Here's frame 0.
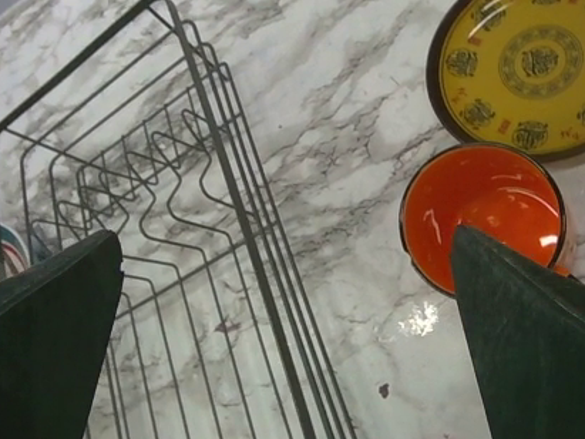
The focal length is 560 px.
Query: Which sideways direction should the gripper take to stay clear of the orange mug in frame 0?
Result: Left.
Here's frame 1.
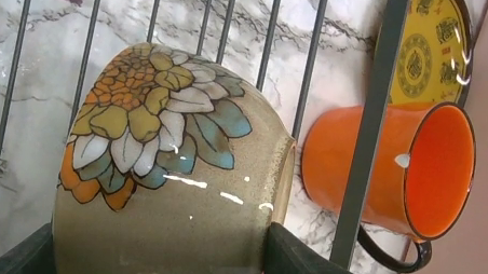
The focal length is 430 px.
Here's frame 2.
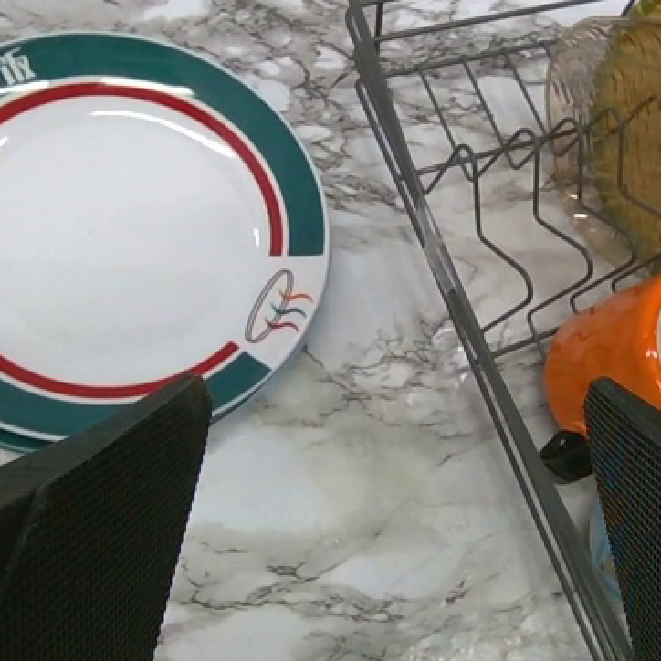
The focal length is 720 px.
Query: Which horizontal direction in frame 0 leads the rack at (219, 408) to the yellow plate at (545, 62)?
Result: Right.
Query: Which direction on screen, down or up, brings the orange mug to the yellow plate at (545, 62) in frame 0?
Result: Up.
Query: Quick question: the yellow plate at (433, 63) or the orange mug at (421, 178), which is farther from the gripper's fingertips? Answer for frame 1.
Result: The yellow plate.
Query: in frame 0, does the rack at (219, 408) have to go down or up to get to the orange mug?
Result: Up.
